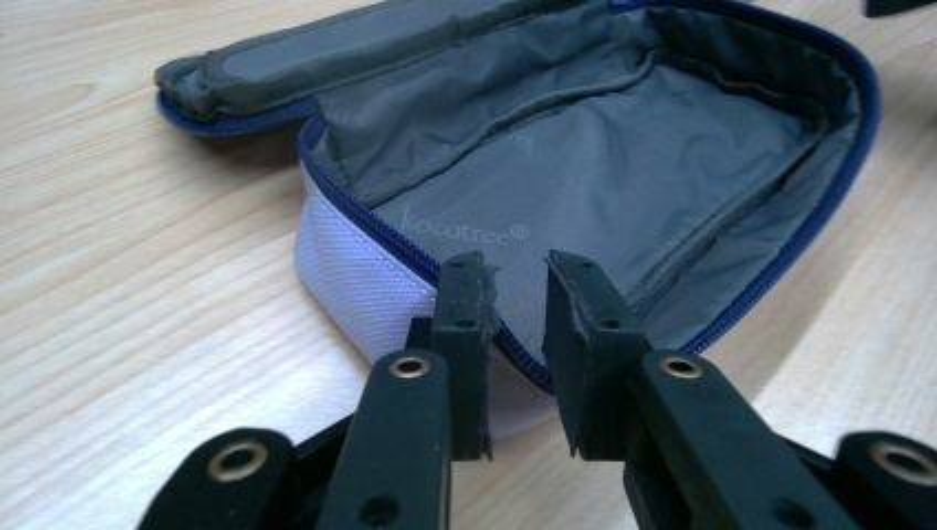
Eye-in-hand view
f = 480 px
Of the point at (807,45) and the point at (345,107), the point at (807,45) is higher.
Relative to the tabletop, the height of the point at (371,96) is 2.4cm.
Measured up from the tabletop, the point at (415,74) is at 2.6cm.
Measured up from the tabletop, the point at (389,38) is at 3.6cm.
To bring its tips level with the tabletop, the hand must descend 3.9cm.
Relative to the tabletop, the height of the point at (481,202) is 0.0cm.
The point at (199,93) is 2.8cm above the tabletop.
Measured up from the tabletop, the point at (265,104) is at 2.5cm.
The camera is 13.2cm above the tabletop.
